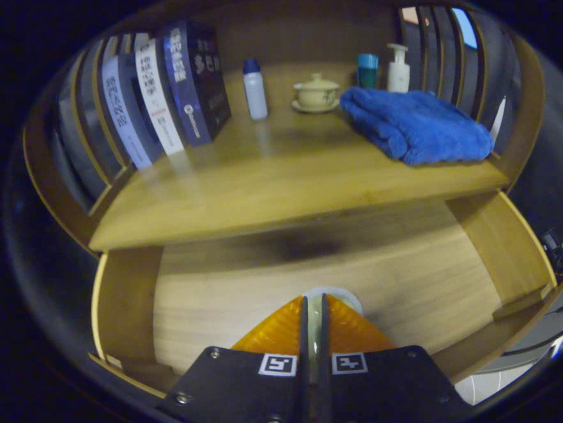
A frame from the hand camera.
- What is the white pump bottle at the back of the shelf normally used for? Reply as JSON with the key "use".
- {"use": "dispensing a liquid such as soap or lotion"}
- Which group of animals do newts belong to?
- Amphibians
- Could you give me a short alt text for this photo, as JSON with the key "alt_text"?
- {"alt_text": "Fisheye view of a gripper with orange fingers in front of a wooden shelf holding books, bottles, a lidded cup and a folded blue cloth"}
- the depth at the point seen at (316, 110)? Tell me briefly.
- Somewhere near 12.4 in.
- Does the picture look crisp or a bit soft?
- A bit soft
